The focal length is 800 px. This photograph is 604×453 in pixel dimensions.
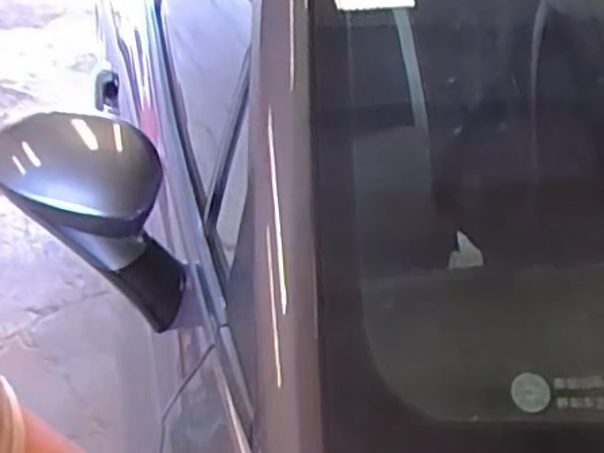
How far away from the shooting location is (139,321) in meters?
2.448

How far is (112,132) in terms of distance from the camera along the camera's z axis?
3.101 ft

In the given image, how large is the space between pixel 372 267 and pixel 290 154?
1353mm

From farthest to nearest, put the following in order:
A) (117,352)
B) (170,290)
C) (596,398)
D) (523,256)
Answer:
(117,352) > (523,256) > (170,290) > (596,398)

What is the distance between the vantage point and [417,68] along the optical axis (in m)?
2.340

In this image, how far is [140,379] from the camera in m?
2.454

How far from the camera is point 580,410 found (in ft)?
2.320

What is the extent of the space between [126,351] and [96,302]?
7.65 inches

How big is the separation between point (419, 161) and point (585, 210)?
422 mm

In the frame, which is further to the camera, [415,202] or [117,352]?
[117,352]

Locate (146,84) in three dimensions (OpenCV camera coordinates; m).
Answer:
(-0.493, -0.451, 2.548)

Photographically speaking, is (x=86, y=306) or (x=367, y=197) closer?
(x=367, y=197)

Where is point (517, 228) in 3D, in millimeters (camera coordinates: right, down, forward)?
(562, 5, 2070)

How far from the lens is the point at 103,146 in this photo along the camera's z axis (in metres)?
0.952

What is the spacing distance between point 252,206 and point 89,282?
1.808 m

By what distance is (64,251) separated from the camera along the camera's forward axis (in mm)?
2758

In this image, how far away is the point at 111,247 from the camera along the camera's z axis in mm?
895

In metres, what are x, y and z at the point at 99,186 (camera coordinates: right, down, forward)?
(-0.229, -0.045, 0.910)

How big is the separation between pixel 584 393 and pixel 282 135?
19.39 inches

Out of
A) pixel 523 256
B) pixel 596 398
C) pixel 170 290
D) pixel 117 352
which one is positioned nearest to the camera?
pixel 596 398

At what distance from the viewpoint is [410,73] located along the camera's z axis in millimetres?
2346

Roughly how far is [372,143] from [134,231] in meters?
1.248

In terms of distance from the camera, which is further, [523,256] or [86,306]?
[86,306]
